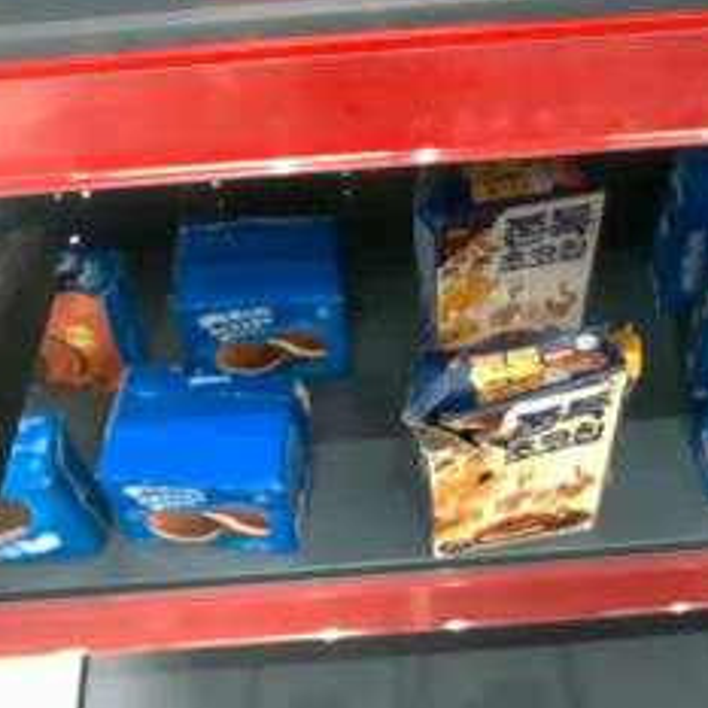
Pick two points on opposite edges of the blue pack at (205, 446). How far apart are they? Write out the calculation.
True size ≈ 10.2 cm
Opposite edges: (198, 542), (211, 376)
Size in pixels = √((211 − 198)² + (542 − 376)²) = 167 px
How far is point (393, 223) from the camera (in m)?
0.745
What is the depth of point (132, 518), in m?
0.588
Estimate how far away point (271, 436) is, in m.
0.559
